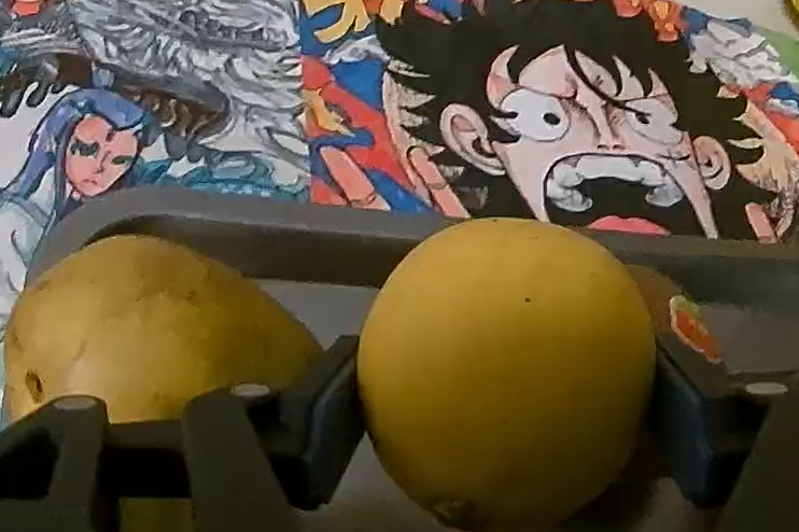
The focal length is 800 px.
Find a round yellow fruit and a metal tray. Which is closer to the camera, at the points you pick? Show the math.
Round yellow fruit: pixel (508, 345), depth ≈ 12.2 cm
Metal tray: pixel (778, 310), depth ≈ 28.4 cm
Comparison: 12.2 < 28.4
Closer: round yellow fruit
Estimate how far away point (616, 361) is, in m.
0.13
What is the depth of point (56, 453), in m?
0.08
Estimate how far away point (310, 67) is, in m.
0.29
